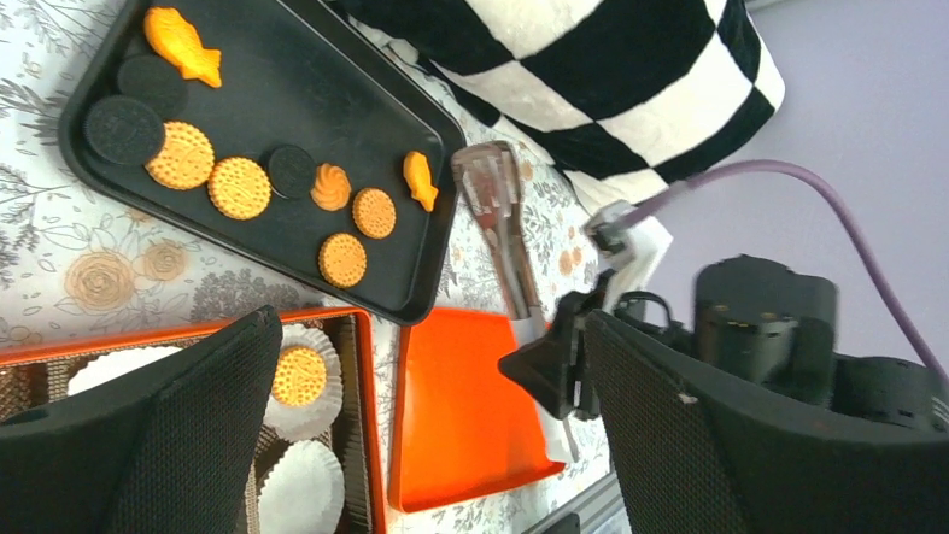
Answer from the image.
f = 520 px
Operator: can u tell if the black tray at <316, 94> is left or right of gripper
A) right
B) left
Robot: B
Operator: How far forward of the tool tip is the black tray, along the tool axis?
A) 22.1 cm
B) 32.9 cm
C) 73.0 cm
D) 49.0 cm
Robot: B
Operator: I need to know whether the small orange cookie at <238, 183> is less than 50 cm from the hand's fingertips.
A) No
B) Yes
Robot: B
Operator: Forward distance along the gripper's axis, fingertips to the round orange cookie at <341, 256>?
A) 14.1 cm
B) 6.2 cm
C) 9.3 cm
D) 21.3 cm
Robot: D
Operator: Determine the left-right offset of the round orange cookie at <341, 256> from the fingertips.
A) 8.8 cm to the left
B) 8.8 cm to the right
Robot: A
